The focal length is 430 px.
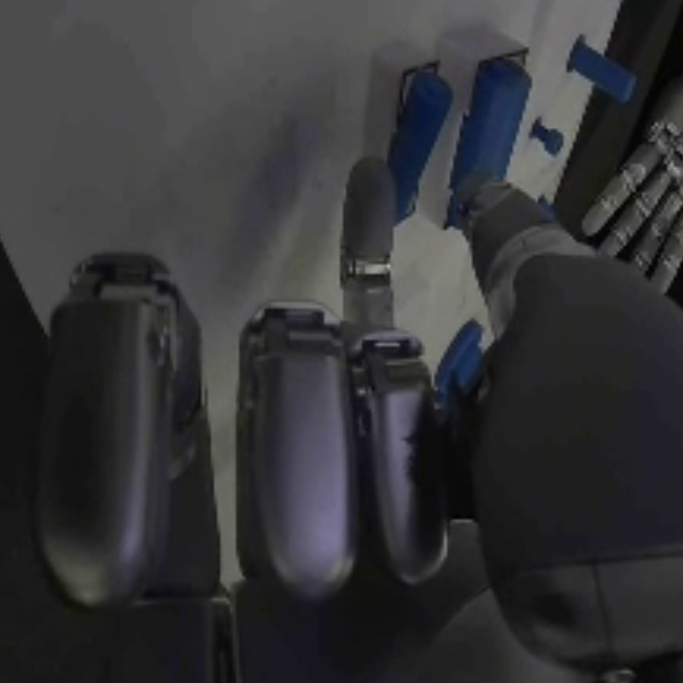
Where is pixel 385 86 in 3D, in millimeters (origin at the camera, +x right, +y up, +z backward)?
(15, 78, -151)

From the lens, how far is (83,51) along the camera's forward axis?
8.2 cm

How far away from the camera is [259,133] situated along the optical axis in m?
0.129

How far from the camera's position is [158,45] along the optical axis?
0.093m

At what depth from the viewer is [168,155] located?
0.113 metres

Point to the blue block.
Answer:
(495,121)

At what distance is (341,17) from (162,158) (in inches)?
2.60

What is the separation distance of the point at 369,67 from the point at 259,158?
4.9 centimetres

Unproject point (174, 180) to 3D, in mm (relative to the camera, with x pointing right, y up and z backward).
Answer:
(-50, 36, -118)

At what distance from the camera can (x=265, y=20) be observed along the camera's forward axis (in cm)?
10.7

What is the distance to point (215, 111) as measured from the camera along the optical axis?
0.115m

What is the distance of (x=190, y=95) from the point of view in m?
0.107

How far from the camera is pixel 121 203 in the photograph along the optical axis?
0.110m

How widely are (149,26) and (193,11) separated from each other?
0.039 ft

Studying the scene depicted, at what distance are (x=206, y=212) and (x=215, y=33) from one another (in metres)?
0.046
